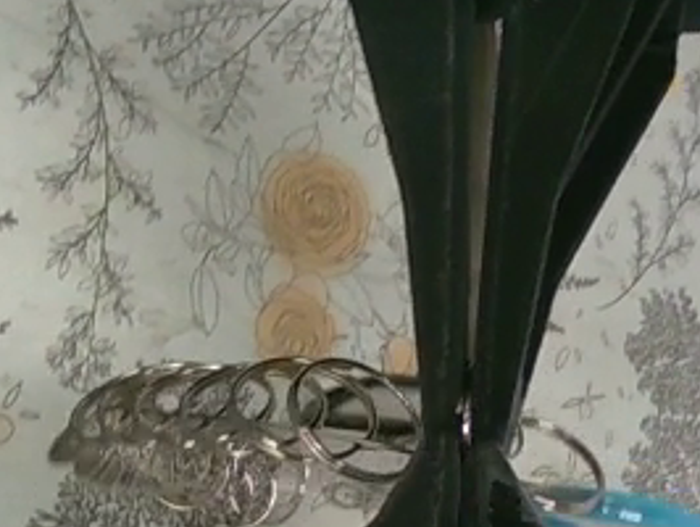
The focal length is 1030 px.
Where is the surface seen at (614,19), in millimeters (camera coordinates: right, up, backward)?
(32, 29, -123)

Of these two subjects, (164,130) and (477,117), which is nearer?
(477,117)

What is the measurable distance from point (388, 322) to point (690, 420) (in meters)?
0.142

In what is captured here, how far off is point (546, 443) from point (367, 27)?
255mm

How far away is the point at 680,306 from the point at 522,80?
0.304m

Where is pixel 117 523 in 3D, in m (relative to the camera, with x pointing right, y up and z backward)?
(-0.062, -0.070, -0.282)

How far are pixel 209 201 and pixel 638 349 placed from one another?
17.7 cm

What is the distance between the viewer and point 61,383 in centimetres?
28.3

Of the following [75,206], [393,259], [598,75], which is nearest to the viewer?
[598,75]

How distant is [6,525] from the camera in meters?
0.269

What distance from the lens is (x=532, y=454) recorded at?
1.164 ft

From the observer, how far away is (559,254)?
162 millimetres

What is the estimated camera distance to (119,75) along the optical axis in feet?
1.021

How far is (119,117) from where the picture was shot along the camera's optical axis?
1.012 feet

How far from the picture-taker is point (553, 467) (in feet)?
1.176

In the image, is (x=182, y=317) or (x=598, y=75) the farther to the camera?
(x=182, y=317)

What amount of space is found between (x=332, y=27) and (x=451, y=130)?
22.9 centimetres

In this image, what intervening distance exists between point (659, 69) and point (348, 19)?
19.5 cm

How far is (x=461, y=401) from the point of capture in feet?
0.487

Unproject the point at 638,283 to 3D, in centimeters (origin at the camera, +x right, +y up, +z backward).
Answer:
(11.3, -0.8, -39.7)

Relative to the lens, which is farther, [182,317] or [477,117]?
[182,317]

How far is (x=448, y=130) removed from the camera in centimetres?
13.2

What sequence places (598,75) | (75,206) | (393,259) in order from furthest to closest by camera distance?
(393,259) > (75,206) > (598,75)
